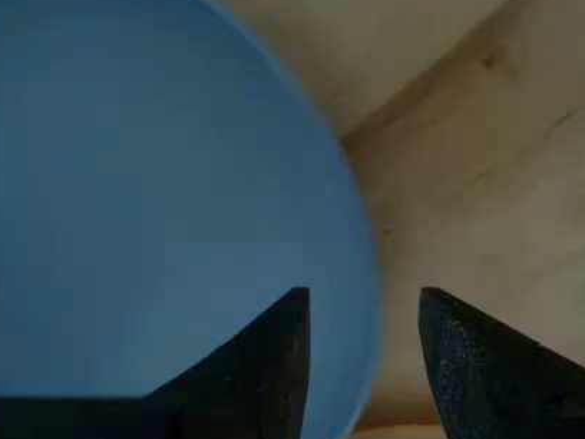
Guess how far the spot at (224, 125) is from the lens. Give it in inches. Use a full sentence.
Relative to the camera, the spot at (224, 125) sits at a depth of 5.6 inches.
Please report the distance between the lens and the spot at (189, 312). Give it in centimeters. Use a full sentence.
The spot at (189, 312) sits 17.1 centimeters from the camera.
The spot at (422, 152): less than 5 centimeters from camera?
No.
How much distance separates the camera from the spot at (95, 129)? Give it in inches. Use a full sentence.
The camera is separated from the spot at (95, 129) by 6.0 inches.
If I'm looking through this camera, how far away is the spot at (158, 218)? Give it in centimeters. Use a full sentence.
The estimated depth of the spot at (158, 218) from the camera is 16.0 centimeters.
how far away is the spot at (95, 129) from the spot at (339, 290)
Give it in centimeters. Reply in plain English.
Straight-line distance, the spot at (339, 290) to the spot at (95, 129): 9.3 centimeters.
